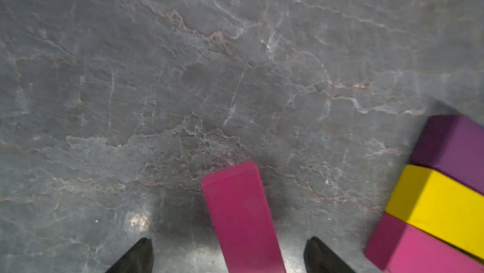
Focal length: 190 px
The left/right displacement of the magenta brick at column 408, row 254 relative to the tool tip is 10 cm to the right.
